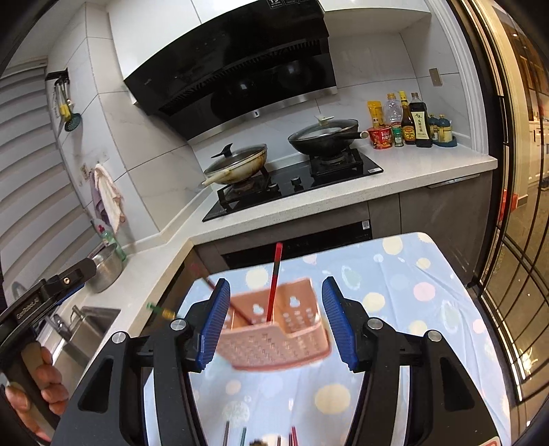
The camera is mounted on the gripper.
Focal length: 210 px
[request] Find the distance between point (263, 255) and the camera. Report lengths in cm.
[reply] Roughly 82.1 centimeters.
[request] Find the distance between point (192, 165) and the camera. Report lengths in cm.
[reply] Roughly 117.2 centimeters.
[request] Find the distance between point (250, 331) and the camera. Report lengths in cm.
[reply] Roughly 24.6 centimeters.
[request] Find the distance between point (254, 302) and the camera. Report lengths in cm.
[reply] Roughly 30.8 centimeters.
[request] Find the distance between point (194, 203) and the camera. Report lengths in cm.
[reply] Roughly 109.9 centimeters.
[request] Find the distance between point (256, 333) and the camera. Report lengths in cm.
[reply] Roughly 24.9 centimeters.
